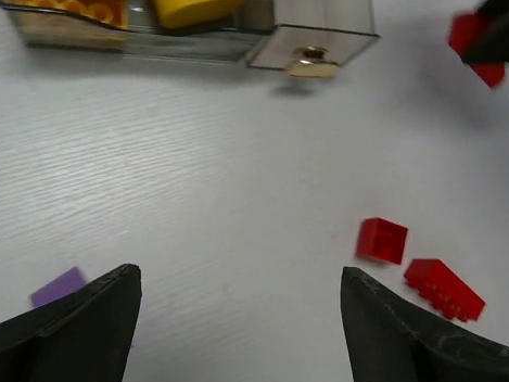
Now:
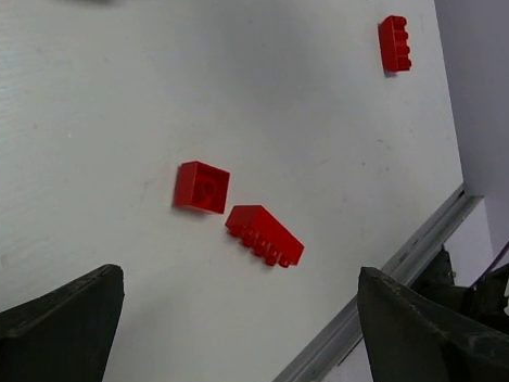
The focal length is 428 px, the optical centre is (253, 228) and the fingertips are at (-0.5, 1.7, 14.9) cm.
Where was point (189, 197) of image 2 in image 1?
[369, 248]
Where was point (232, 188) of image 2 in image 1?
[411, 243]
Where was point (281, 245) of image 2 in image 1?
[460, 299]
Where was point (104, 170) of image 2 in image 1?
[301, 224]
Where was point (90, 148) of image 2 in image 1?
[292, 206]
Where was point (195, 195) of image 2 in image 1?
[375, 247]
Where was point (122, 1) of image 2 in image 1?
[322, 92]
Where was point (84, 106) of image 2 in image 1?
[289, 174]
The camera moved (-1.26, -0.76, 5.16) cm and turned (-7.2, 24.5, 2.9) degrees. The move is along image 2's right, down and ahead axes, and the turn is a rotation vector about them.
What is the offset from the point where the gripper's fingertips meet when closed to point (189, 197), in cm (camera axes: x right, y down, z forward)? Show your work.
In image 1: (369, 248)
Lens distortion: small
With the camera's turn undone = (369, 248) rotated by (7.2, -24.5, -2.9) degrees = (182, 192)
Parallax in x = 182 - 189 = -7 px, too small to triangulate
Depth ≈ 29.7 cm
Right of the camera = (x - centre x) * depth / focal length = (189 - 253) * 29.7 / 428 = -4.4 cm
Down from the camera = (y - centre y) * depth / focal length = (197 - 228) * 29.7 / 428 = -2.2 cm
From the fingertips = (right, down, depth) - fingertips = (-4.4, -2.2, 29.7) - (-0.5, 1.7, 14.9) = (-3.9, -3.9, 14.8) cm
Between the fingers? no
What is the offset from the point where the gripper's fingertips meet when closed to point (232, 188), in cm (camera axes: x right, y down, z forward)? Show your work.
In image 1: (411, 243)
Lens distortion: small
With the camera's turn undone = (411, 243) rotated by (7.2, -24.5, -2.9) degrees = (221, 186)
Parallax in x = 221 - 232 = -11 px
Pixels from centre = 221 - 253 = -32 px
Depth = (focal length * move right - pixels from centre * move ahead) / parallax = (428 * (-1.26) - (-32) * 5.16) / (-11) = (-539.28 - (-165.12)) / (-11) = -374.16 / (-11) = 34.0 cm
Right of the camera = (x - centre x) * depth / focal length = (232 - 253) * 34.0 / 428 = -1.7 cm
Down from the camera = (y - centre y) * depth / focal length = (188 - 228) * 34.0 / 428 = -3.2 cm
From the fingertips = (right, down, depth) - fingertips = (-1.7, -3.2, 34.0) - (-0.5, 1.7, 14.9) = (-1.2, -4.9, 19.1) cm
Between the fingers? no
